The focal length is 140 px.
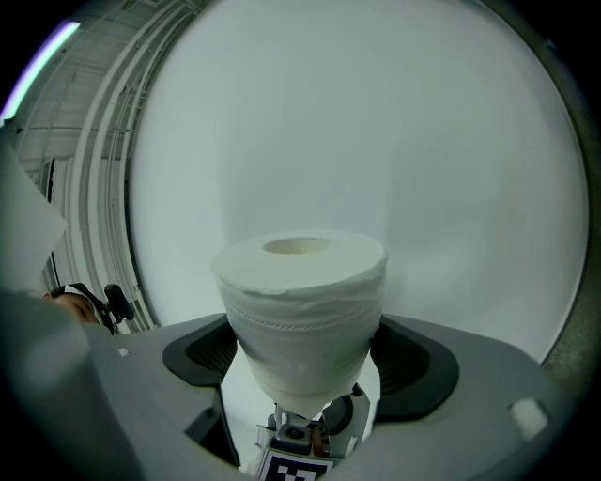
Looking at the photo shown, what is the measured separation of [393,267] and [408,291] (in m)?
0.053

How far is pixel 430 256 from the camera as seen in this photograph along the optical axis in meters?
0.166

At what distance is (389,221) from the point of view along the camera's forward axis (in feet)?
0.576

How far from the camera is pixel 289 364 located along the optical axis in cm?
6.7

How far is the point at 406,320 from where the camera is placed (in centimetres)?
7.1

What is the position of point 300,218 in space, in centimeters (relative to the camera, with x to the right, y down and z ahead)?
(-0.2, -3.2, 20.2)

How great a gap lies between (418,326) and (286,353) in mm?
76

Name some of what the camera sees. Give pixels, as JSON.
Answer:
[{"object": "new toilet paper roll", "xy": [302, 310]}, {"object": "pale wall", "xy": [376, 123]}]

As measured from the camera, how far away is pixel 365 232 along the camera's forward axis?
0.616 ft

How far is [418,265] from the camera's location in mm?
174

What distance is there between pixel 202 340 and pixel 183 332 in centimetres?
1.3

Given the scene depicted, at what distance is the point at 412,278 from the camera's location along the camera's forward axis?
0.591 feet

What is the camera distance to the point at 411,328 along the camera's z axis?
60mm

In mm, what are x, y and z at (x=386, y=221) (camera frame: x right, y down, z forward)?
(116, -27, 177)
